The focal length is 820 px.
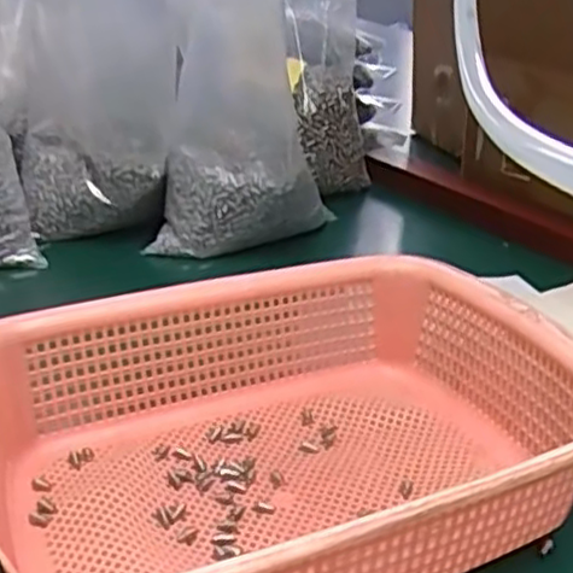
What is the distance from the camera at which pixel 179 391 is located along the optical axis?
478mm

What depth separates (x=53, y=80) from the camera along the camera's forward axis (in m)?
0.86

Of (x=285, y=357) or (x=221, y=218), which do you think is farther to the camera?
(x=221, y=218)

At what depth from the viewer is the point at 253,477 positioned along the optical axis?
428 millimetres

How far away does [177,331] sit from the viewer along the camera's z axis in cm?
46.6

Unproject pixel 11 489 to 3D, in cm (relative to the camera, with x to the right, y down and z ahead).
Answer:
(-13.5, 10.0, 40.9)

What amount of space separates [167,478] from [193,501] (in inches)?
1.00

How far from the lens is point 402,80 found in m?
0.97

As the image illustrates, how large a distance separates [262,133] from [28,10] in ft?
0.77

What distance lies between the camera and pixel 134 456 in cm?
44.3

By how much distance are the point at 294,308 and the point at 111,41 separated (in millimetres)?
500

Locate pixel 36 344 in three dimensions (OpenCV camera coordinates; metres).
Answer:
(-0.129, 0.030, 0.434)

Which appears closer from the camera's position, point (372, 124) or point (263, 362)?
point (263, 362)

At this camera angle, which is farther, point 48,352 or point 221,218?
point 221,218

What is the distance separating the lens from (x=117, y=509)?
40.4cm

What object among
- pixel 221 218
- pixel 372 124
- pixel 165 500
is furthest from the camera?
pixel 372 124

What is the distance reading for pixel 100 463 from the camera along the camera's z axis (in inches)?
17.21

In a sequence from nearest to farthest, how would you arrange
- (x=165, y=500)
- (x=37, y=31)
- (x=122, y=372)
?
1. (x=165, y=500)
2. (x=122, y=372)
3. (x=37, y=31)

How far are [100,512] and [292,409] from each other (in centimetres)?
13.2

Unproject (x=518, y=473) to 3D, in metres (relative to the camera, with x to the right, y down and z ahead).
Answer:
(0.090, 0.072, 0.309)

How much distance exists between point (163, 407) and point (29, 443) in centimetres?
7.5

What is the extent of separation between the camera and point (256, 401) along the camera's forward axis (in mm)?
489

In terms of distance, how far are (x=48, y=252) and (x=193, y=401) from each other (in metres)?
0.31
